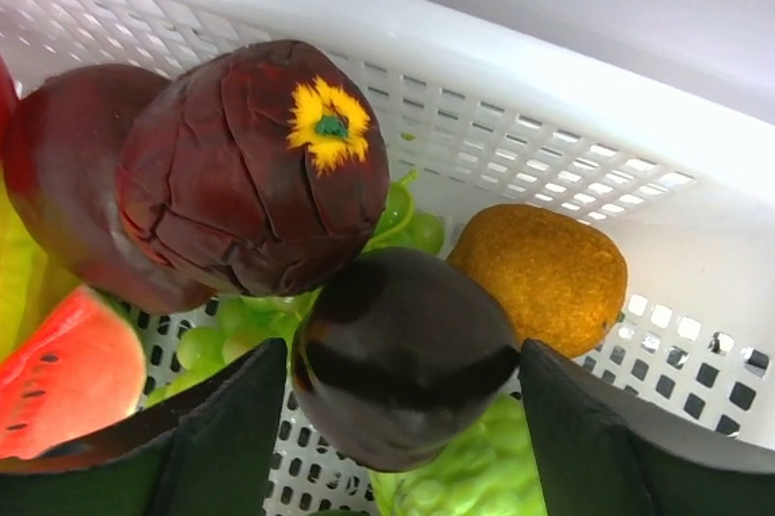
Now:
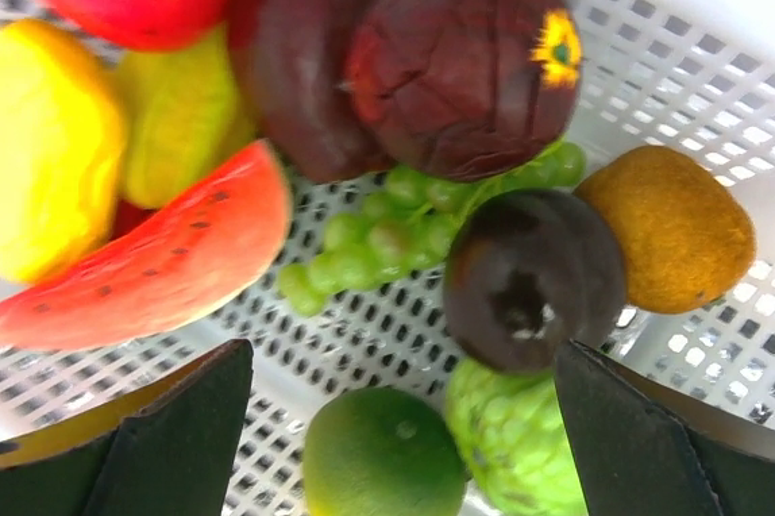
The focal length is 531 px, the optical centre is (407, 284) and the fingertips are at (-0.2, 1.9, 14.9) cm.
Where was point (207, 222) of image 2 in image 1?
[41, 389]
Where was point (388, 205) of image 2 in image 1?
[246, 313]
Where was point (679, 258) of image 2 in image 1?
[569, 302]
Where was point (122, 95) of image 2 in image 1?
out of view
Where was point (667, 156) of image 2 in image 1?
[508, 213]
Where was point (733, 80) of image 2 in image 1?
[565, 145]
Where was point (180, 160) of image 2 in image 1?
out of view
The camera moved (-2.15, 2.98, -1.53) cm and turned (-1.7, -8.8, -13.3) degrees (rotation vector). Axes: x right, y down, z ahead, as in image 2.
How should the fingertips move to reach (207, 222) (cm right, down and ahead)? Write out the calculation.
In image 1: (41, 389)
Lens distortion: small
Without the rotation = (41, 389) rotated by (1.7, 8.8, 13.3) degrees = (140, 294)
Shift in y = 294 - 222 = 72 px
Pixels from centre = 294 - 284 = 10 px
Depth = (focal length * move down - pixels from centre * move ahead) / shift = (531 * 2.98 - 10 * (-1.53)) / 72 = (1582.38 - (-15.3)) / 72 = 1597.68 / 72 = 22.2 cm
Right of the camera = (x - centre x) * depth / focal length = (207 - 407) * 22.2 / 531 = -8.4 cm
Down from the camera = (y - centre y) * depth / focal length = (222 - 284) * 22.2 / 531 = -2.6 cm
Offset = (right, down, depth) - fingertips = (-8.4, -2.6, 22.2) - (-0.2, 1.9, 14.9) = (-8.2, -4.5, 7.3) cm
If I closed now, would that point be between the fingertips? no
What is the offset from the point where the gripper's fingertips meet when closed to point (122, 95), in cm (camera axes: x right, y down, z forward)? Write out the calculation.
In image 1: out of view, so can't triangulate
Depth ≈ 21.6 cm
Right of the camera ≈ -11.8 cm
Down from the camera ≈ -7.8 cm
Offset = (right, down, depth) - fingertips = (-11.8, -7.8, 21.6) - (-0.2, 1.9, 14.9) = (-11.6, -9.7, 6.7) cm
If I closed now, would that point be between the fingertips? no
